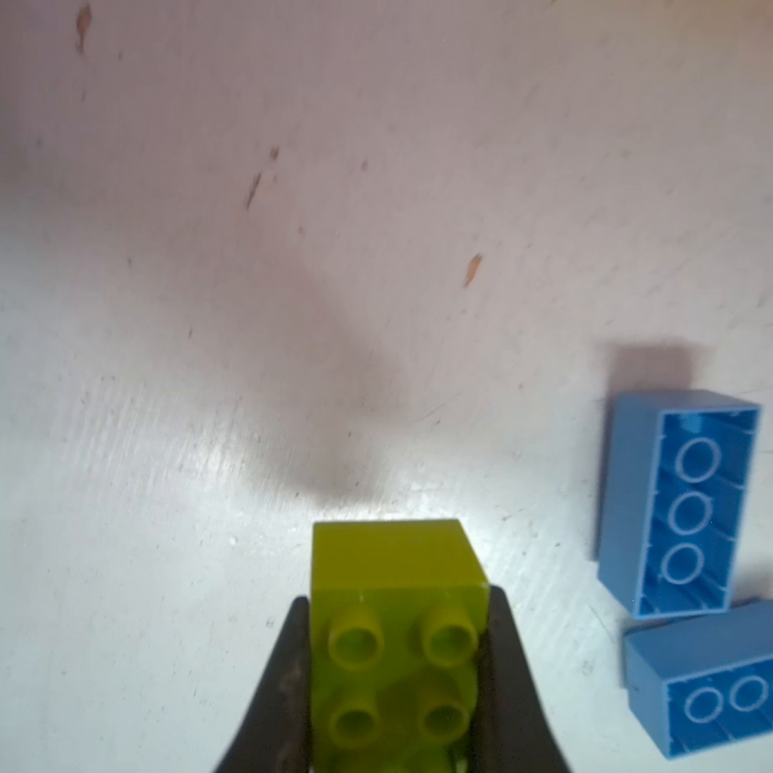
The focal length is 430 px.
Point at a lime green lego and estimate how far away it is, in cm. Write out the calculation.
Pixel: (400, 586)
Edge pixels: (310, 646), (477, 646)
Span in pixels = 477 - 310 = 167 px
Actual span ~ 2.9 cm
Depth = focal length * actual span / span in pixels = 430 * 2.9 / 167 = 7.5 cm
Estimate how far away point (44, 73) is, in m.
0.115
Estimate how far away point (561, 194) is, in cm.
13.0
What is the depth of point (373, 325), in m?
0.134
